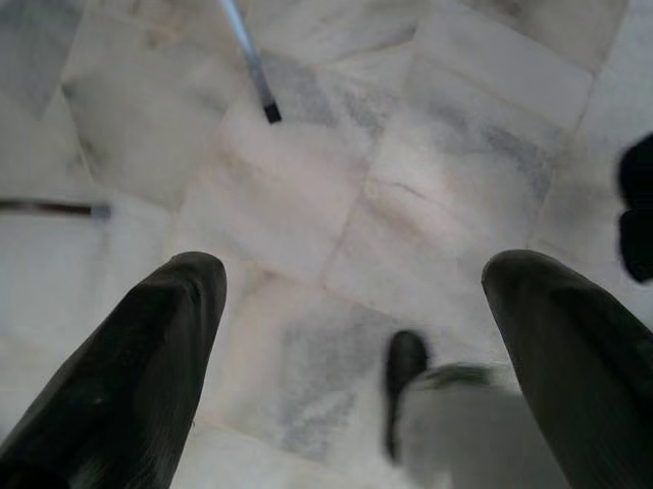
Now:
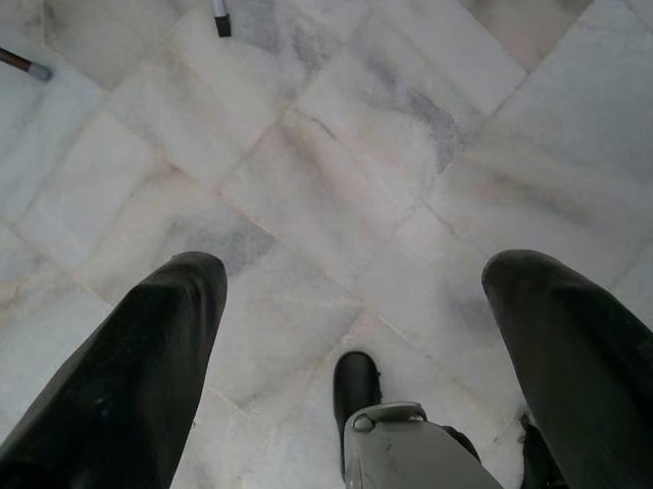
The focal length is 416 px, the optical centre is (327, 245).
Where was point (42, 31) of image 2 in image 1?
[86, 168]
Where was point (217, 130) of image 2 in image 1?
[301, 222]
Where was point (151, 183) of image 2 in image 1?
[250, 297]
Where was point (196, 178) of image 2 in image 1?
[295, 279]
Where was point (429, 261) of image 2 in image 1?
hidden
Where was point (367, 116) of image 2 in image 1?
[449, 165]
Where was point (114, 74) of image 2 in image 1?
[175, 192]
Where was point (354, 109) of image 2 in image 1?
[433, 162]
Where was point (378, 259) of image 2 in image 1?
hidden
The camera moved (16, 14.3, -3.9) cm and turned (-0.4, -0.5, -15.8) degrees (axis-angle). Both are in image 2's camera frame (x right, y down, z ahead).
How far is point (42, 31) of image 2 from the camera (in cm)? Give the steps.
Same point in image 1: (86, 168)
Lens distortion: small
Without the rotation = (86, 168) rotated by (0.4, 0.5, 15.8) degrees = (121, 103)
Disparity in x = 121 - 42 = 79 px
Pixels from centre = 121 - 327 = -206 px
Depth = (focal length * move right - pixels from centre * move ahead) / disparity = (416 * 16 - (-206) * (-3.9)) / 79 = (6656 - 803.4) / 79 = 5852.6 / 79 = 74.1 cm
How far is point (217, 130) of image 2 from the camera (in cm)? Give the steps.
Same point in image 1: (301, 222)
Lens distortion: small
Without the rotation = (301, 222) rotated by (0.4, 0.5, 15.8) degrees = (312, 213)
Disparity in x = 312 - 217 = 95 px
Pixels from centre = 312 - 327 = -15 px
Depth = (focal length * move right - pixels from centre * move ahead) / disparity = (416 * 16 - (-15) * (-3.9)) / 95 = (6656 - 58.5) / 95 = 6597.5 / 95 = 69.4 cm
